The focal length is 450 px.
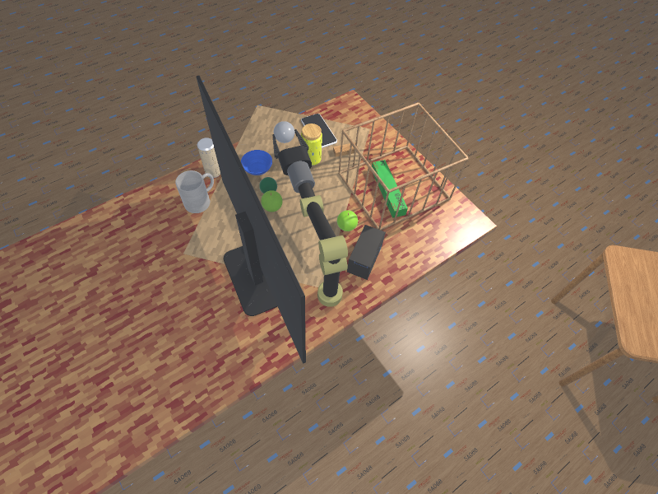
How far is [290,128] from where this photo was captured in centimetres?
139.6

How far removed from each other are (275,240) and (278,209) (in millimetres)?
584

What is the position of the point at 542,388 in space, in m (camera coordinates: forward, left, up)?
(1.868, -0.885, -0.585)

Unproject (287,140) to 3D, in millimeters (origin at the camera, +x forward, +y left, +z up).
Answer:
(1407, 130, 333)

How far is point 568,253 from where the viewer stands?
2.22m

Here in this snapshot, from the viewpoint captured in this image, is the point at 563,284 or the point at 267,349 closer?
the point at 267,349

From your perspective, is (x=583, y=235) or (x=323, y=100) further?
(x=323, y=100)

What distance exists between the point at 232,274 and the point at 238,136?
146.4 centimetres

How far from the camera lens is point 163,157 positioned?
2.44 metres

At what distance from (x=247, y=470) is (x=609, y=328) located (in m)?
1.66

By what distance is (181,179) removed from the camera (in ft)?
4.42

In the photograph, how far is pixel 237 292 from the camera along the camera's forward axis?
4.096ft

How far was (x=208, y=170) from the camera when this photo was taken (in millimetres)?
1431

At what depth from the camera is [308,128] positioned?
141.9 cm

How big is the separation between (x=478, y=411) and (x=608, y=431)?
0.52 m

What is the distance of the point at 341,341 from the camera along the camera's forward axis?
1939 mm

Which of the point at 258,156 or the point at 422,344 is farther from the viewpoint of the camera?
the point at 422,344
